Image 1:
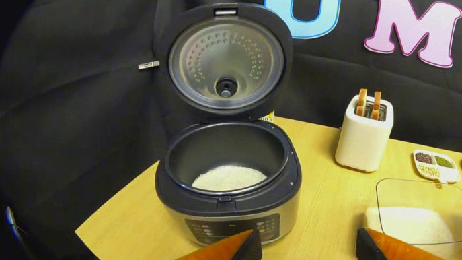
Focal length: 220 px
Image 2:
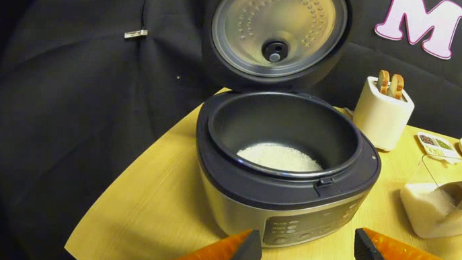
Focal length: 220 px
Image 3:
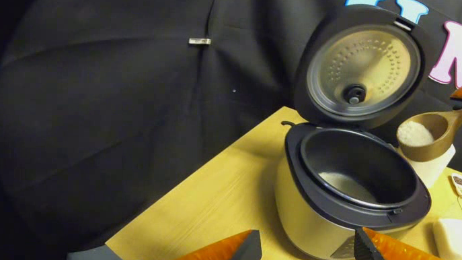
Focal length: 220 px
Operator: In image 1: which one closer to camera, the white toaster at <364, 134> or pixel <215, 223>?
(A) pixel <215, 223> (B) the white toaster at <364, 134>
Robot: A
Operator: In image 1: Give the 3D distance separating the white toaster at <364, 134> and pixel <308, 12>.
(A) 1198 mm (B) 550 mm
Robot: B
